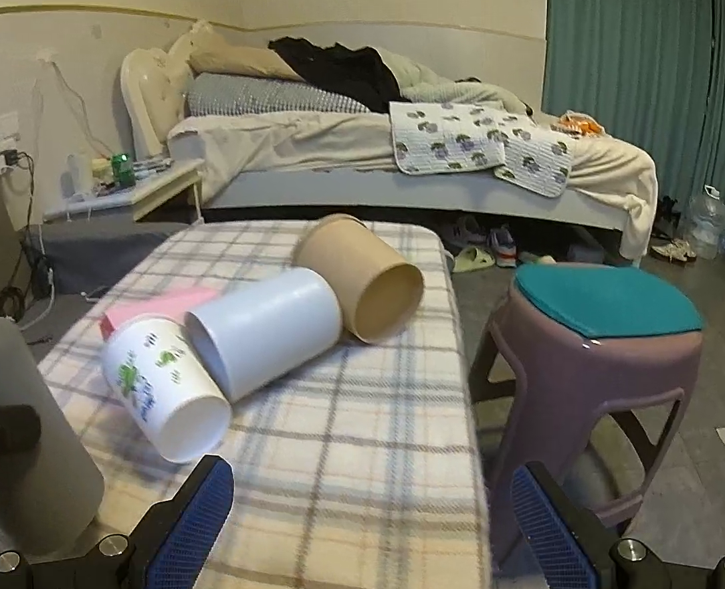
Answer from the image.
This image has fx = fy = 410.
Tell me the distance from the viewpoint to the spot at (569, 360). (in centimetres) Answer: 43.9 centimetres
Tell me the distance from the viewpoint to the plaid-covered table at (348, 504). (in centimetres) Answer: 20.5 centimetres
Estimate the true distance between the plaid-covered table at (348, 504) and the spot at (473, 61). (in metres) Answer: 2.988 metres
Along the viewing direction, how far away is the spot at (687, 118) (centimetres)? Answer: 237.6 centimetres
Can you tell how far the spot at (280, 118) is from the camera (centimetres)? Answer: 146.3 centimetres
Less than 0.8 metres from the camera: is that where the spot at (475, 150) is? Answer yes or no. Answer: no
